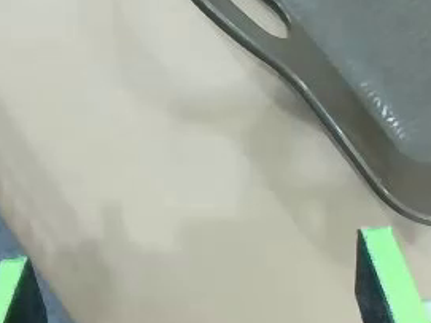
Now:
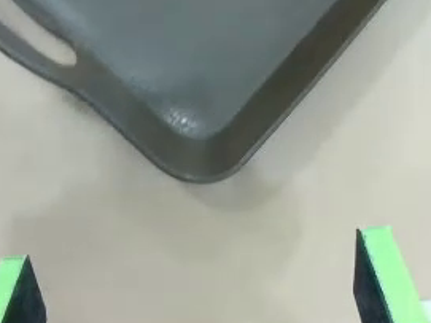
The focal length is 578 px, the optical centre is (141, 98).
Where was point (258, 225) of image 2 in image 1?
out of view
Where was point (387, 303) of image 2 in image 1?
on the gripper
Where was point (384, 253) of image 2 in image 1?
on the gripper
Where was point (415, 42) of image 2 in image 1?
out of view
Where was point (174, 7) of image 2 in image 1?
out of view
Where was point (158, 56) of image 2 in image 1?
[388, 50]
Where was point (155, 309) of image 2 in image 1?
out of view
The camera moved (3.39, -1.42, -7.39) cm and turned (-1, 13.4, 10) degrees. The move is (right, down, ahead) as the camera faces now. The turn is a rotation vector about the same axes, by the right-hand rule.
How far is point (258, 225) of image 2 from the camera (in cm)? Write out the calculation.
In image 1: out of view, so can't triangulate
Estimated depth ~ 32.0 cm
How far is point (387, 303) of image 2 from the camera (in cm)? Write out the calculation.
In image 1: it moves with the camera, so can't triangulate
Estimated depth ~ 10.1 cm
